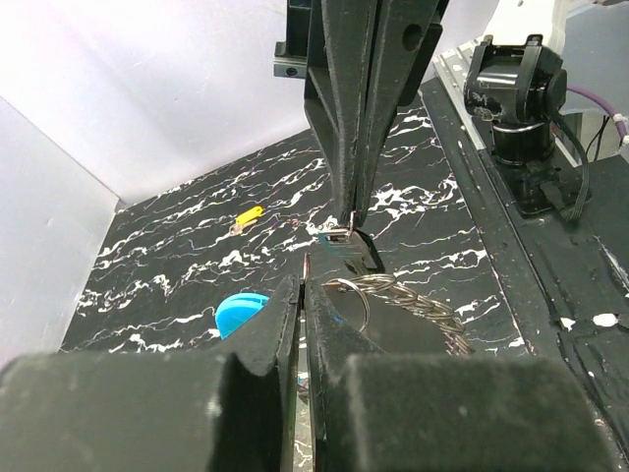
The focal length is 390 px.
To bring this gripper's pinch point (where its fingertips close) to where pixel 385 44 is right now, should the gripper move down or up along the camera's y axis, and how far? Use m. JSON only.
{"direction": "up", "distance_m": 0.094}

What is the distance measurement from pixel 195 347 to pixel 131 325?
0.519 ft

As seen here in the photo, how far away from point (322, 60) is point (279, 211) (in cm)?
44.3

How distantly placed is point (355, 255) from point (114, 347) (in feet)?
1.82

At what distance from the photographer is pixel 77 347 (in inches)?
25.61

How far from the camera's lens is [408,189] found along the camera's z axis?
530 mm

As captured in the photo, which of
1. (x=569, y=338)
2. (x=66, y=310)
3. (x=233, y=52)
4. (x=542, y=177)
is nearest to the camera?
(x=569, y=338)

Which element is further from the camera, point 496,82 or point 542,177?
point 542,177

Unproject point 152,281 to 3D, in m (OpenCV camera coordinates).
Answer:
(-0.268, 0.074, 0.666)

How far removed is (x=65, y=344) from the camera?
26.44 inches

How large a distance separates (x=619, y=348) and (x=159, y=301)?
589 millimetres

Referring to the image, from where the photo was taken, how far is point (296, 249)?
55.7 cm

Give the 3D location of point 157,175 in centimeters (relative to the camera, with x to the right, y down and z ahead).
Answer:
(-33.5, -14.3, 86.0)

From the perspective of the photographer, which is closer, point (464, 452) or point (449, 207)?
point (464, 452)

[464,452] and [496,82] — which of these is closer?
[464,452]

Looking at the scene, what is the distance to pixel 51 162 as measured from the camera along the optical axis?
775 mm

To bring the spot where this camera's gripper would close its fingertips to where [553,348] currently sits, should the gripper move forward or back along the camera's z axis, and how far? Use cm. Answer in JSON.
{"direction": "forward", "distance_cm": 19.6}

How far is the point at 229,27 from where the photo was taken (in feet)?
2.02

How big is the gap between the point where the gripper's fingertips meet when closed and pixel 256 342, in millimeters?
67

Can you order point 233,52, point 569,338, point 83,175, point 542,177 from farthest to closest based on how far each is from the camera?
point 83,175
point 233,52
point 542,177
point 569,338

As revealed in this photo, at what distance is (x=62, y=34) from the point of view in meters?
0.63

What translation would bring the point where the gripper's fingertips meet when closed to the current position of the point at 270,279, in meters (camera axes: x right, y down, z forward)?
(-0.049, 0.039, 0.394)

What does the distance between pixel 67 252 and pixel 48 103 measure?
0.29m

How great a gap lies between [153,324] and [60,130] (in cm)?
47.4

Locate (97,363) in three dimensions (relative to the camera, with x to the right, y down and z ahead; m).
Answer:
(-0.018, 0.011, 0.033)

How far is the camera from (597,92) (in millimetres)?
486

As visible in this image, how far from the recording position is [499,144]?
45.1 centimetres
